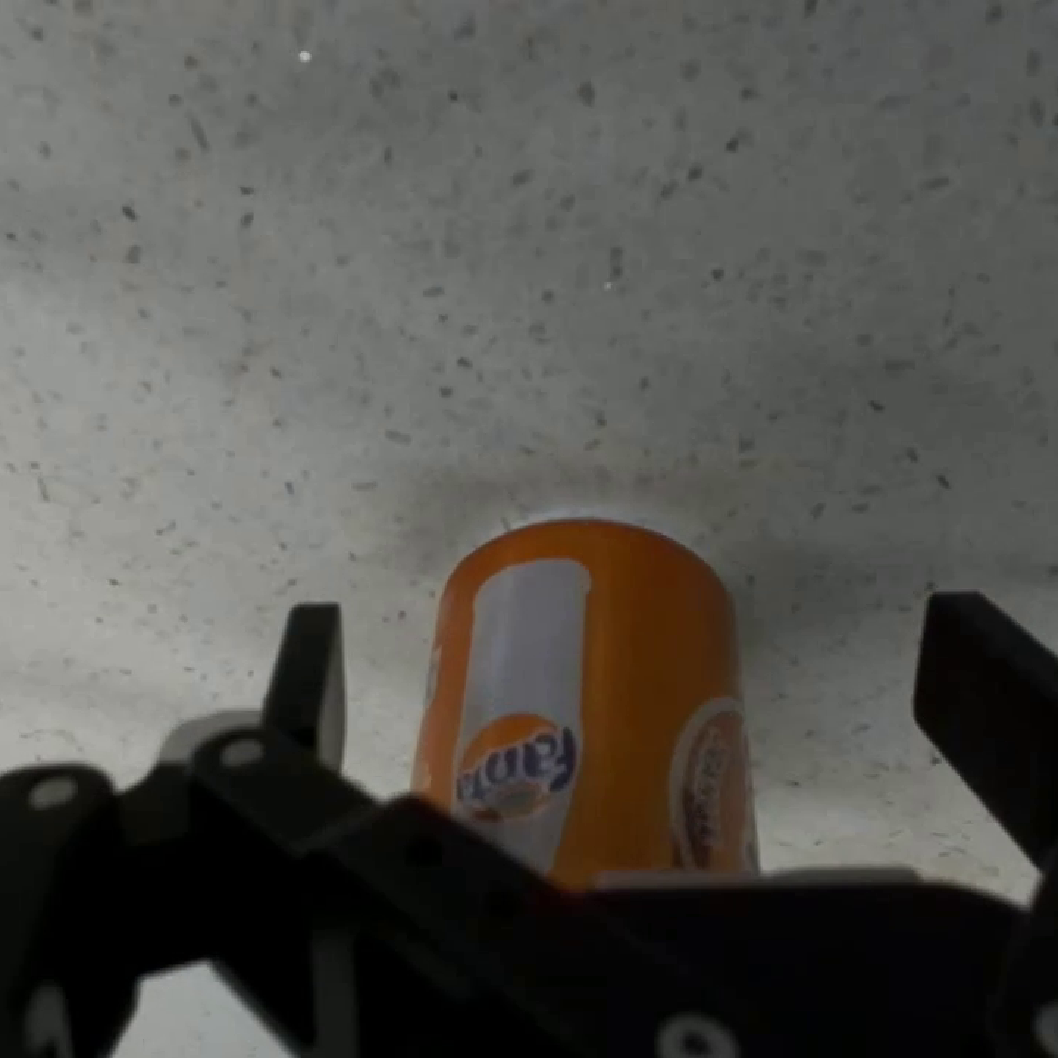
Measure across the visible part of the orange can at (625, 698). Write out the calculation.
Physical span: about 4.9 cm
Edges: (423, 718), (738, 688)
Apparent span = sqrt((738 - 423)^2 + (718 - 688)^2) = 316 px
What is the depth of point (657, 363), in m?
0.163
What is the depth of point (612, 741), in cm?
14.9
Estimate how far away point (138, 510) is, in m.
0.203
